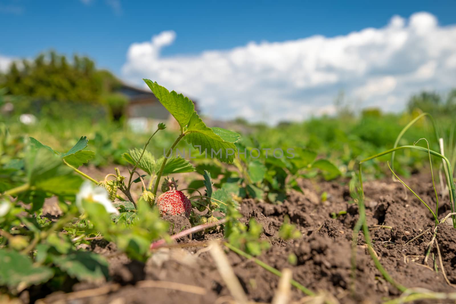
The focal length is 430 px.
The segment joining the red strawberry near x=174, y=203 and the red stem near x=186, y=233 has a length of 2.1 in.
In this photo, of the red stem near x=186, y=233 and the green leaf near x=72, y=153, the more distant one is the green leaf.
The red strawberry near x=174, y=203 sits 12.8 in from the camera.
